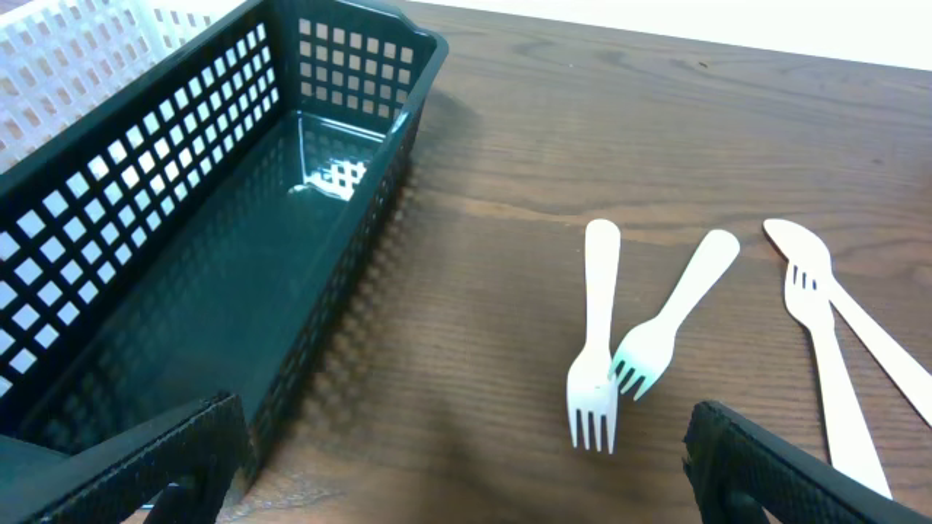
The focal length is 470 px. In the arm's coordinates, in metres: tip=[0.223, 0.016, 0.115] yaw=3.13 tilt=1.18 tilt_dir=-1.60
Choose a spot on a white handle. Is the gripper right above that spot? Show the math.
White handle: pixel (603, 235)
Going straight down, the gripper lands: below the picture
Error right in the picture ≈ 0.100 m
Error up in the picture ≈ 0.190 m
Picture right, in the arm's axes = (cos(yaw), sin(yaw)) = (cos(3.13), sin(3.13)) = (-1.000, 0.012)
Picture up, in the arm's axes = (-sin(yaw), cos(yaw)) = (-0.012, -1.000)
Move = error right × picture right + error up × picture up = 0.100 × (-1.000, 0.012) + 0.190 × (-0.012, -1.000) = (-0.102, -0.189) m
Target = tip + move = (0.223, 0.016) + (-0.102, -0.189) = (0.121, -0.173) m
Length of the move = √((-0.102)² + (-0.189)²) = 0.215 m
Lined up (within 0.02 m)? 0.215 ≥ 0.02, so no
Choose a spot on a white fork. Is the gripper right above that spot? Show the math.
White fork: pixel (590, 386)
Going straight down, the gripper lands: below the picture
Error right in the picture ≈ 0.071 m
Error up in the picture ≈ 0.079 m
Picture right, in the arm's axes = (cos(yaw), sin(yaw)) = (cos(3.13), sin(3.13)) = (-1.000, 0.012)
Picture up, in the arm's axes = (-sin(yaw), cos(yaw)) = (-0.012, -1.000)
Move = error right × picture right + error up × picture up = 0.071 × (-1.000, 0.012) + 0.079 × (-0.012, -1.000) = (-0.072, -0.078) m
Target = tip + move = (0.223, 0.016) + (-0.072, -0.078) = (0.151, -0.062) m
Length of the move = √((-0.072)² + (-0.078)²) = 0.106 m
Lined up (within 0.02 m)? 0.106 ≥ 0.02, so no
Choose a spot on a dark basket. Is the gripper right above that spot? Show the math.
Dark basket: pixel (192, 213)
Going straight down, the gripper lands: below the picture
Error right in the picture ≈ -0.162 m
Error up in the picture ≈ 0.177 m
Picture right, in the arm's axes = (cos(yaw), sin(yaw)) = (cos(3.13), sin(3.13)) = (-1.000, 0.012)
Picture up, in the arm's axes = (-sin(yaw), cos(yaw)) = (-0.012, -1.000)
Move = error right × picture right + error up × picture up = -0.162 × (-1.000, 0.012) + 0.177 × (-0.012, -1.000) = (0.160, -0.179) m
Target = tip + move = (0.223, 0.016) + (0.160, -0.179) = (0.383, -0.163) m
Length of the move = √(0.160² + (-0.179)²) = 0.240 m
Lined up (within 0.02 m)? 0.240 ≥ 0.02, so no
